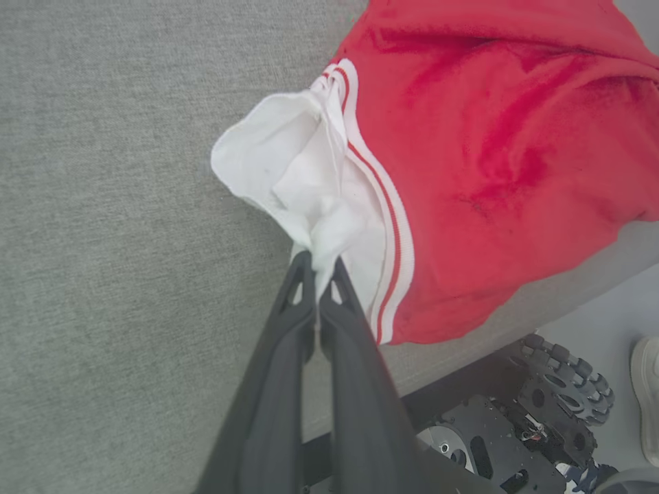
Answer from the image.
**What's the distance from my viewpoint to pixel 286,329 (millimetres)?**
75 mm

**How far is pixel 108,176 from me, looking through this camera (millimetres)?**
147 mm

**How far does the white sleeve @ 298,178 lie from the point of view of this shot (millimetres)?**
142 mm

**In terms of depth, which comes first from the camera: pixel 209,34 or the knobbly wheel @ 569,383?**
pixel 209,34

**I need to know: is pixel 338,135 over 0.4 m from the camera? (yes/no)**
no

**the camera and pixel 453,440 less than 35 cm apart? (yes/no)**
no

